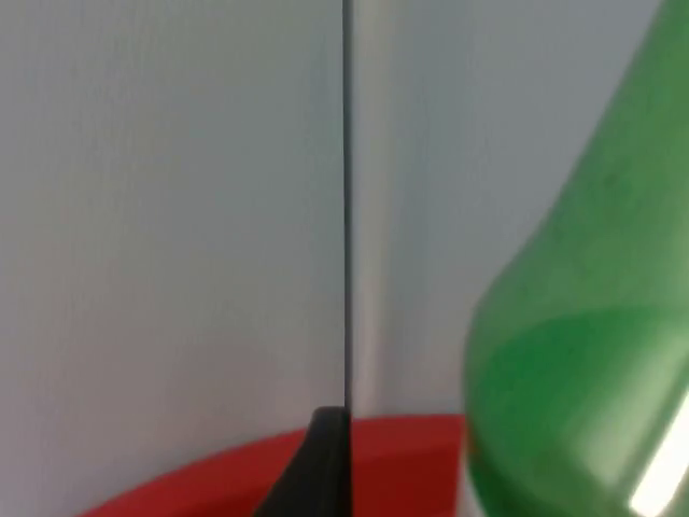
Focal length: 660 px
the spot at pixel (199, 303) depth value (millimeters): 209
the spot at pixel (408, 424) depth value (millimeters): 251
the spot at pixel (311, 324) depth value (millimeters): 228
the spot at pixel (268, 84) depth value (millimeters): 182
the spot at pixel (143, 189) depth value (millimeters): 185
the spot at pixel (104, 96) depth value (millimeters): 170
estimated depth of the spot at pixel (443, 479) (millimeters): 243
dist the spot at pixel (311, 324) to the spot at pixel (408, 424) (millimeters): 58
